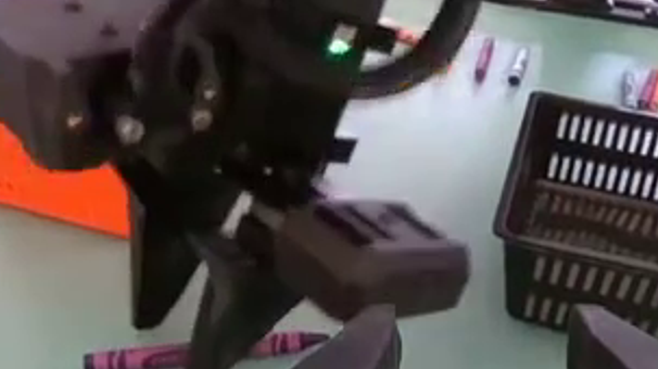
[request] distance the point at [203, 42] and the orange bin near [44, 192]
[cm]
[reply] 23.3 cm
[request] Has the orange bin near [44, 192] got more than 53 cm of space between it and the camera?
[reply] nope
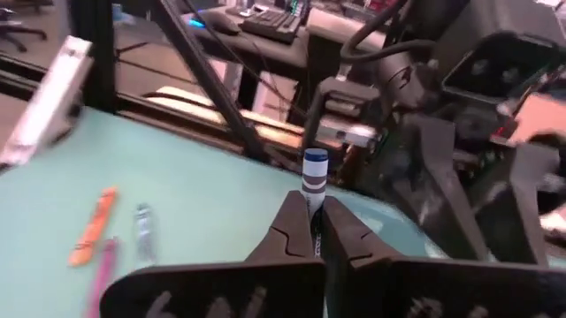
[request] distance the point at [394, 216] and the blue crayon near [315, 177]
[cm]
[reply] 22.5 cm
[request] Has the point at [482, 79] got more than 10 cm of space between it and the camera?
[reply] yep
